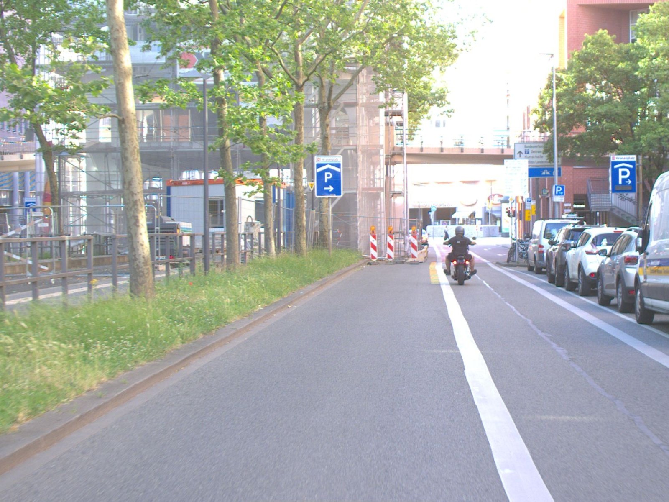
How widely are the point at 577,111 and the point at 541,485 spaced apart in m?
52.3

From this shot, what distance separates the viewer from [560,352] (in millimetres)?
17664

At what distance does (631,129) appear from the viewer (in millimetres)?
62310

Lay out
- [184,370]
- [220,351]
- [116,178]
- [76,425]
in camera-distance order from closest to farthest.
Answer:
1. [76,425]
2. [184,370]
3. [220,351]
4. [116,178]

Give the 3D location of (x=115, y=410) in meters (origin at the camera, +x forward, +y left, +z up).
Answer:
(11.38, 1.74, -1.26)

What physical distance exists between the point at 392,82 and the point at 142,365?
176 ft

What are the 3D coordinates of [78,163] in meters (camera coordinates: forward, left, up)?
(67.12, 12.00, 4.06)

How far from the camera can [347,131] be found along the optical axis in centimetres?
6550

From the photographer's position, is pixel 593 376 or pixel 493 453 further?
pixel 593 376

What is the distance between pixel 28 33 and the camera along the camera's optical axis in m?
60.6

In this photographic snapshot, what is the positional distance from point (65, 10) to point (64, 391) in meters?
48.3

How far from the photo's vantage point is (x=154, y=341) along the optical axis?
49.9 feet

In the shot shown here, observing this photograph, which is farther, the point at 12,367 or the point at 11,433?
the point at 12,367

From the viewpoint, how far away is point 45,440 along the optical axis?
9.37 m

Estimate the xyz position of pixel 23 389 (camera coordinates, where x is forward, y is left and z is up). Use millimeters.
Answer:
(11329, 2463, -1091)

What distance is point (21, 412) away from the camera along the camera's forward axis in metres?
10.2

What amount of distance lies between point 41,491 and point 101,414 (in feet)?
9.53

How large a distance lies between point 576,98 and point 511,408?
1893 inches

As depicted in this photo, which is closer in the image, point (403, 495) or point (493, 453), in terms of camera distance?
point (403, 495)

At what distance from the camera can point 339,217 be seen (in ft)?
204

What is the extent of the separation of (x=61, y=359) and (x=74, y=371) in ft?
0.48

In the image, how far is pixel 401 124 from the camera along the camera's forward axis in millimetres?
74767

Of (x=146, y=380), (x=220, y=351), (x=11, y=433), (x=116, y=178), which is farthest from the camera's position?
(x=116, y=178)
